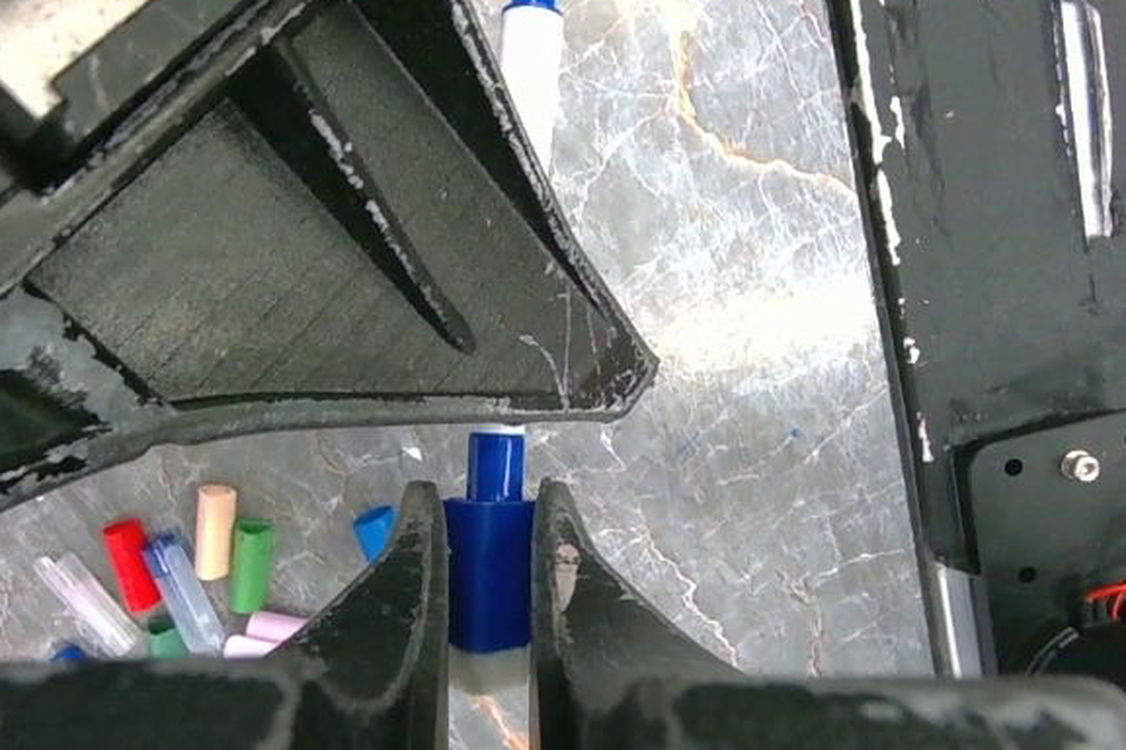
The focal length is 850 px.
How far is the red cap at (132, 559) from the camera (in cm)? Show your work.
Actual size ~ 3.2 cm
Endpoints: (119, 520), (148, 607)
Size in pixels = sqrt((148 - 119)**2 + (607 - 520)**2) = 92 px
Depth = focal length * actual size / size in pixels = 850 * 3.2 / 92 = 29.6 cm
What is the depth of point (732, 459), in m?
0.287
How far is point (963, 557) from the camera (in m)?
0.294
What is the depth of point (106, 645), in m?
0.299
